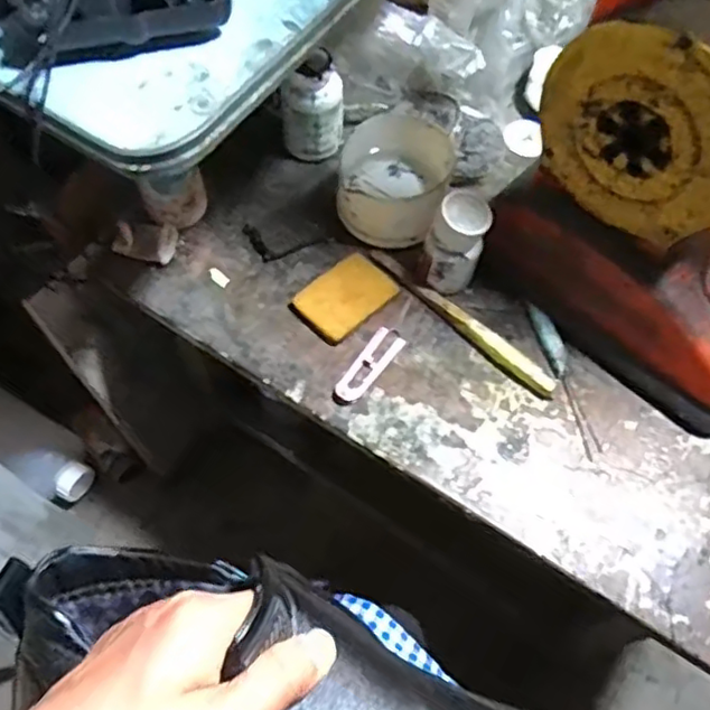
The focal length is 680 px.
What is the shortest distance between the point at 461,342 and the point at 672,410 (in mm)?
158

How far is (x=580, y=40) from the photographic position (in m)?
0.38

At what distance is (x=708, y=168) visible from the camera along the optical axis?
14.65 inches

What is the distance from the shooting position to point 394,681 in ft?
0.89

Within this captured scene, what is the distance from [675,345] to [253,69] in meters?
0.32

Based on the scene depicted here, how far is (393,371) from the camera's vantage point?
0.51 metres

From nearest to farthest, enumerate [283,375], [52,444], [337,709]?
[337,709] → [283,375] → [52,444]

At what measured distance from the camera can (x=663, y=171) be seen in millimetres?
398

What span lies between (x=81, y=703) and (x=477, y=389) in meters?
0.35

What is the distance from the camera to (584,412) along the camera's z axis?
19.53 inches

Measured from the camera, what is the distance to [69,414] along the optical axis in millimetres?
895

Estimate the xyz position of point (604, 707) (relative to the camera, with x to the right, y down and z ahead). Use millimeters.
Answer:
(280, 396, 763)

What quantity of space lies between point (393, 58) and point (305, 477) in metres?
0.51

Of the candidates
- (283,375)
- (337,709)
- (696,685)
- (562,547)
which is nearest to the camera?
(337,709)

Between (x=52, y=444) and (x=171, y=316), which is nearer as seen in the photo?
(x=171, y=316)

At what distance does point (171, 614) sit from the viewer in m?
0.23

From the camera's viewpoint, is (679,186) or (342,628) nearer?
(342,628)

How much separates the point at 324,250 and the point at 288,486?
0.41 m

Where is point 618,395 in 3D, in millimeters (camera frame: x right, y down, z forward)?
(196, 30, 504)

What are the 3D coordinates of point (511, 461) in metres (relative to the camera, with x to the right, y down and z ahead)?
(0.110, 0.075, 0.478)

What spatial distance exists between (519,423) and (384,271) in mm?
158

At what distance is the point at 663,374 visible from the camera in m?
0.48

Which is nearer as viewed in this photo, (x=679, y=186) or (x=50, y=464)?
(x=679, y=186)
